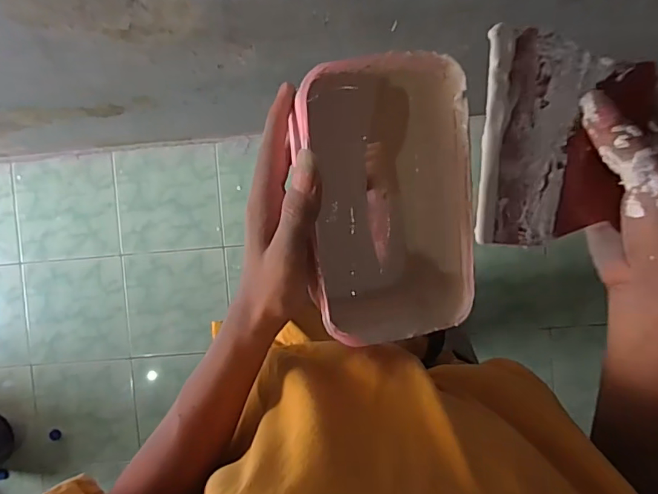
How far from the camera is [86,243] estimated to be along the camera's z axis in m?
1.336

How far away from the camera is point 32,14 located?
58.9 centimetres

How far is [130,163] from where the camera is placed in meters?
1.319

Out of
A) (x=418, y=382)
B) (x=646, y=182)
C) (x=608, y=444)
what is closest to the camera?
(x=646, y=182)

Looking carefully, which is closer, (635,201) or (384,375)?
(635,201)

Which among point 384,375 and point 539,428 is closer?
point 539,428

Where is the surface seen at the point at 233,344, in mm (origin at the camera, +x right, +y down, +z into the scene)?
(-68, 69, 336)

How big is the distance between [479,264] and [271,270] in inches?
44.39

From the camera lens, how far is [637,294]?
0.319 meters

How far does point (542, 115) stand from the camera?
0.303 meters

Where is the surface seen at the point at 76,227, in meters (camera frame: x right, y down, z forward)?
(-0.725, -0.054, 1.334)

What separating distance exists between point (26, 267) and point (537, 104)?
1435 mm

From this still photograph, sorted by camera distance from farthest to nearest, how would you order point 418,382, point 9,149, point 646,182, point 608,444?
1. point 9,149
2. point 608,444
3. point 418,382
4. point 646,182

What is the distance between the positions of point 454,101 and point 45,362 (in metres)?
1.438

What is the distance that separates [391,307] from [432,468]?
0.460 feet

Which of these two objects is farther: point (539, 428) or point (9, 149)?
point (9, 149)

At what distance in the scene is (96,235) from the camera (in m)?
1.341

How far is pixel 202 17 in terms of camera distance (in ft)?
2.160

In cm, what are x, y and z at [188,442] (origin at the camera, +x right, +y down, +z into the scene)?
(-10.4, 14.4, 34.7)

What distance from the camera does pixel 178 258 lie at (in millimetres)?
1323

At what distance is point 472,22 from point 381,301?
538 mm

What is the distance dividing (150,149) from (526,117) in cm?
119.8

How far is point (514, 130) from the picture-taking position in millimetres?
299
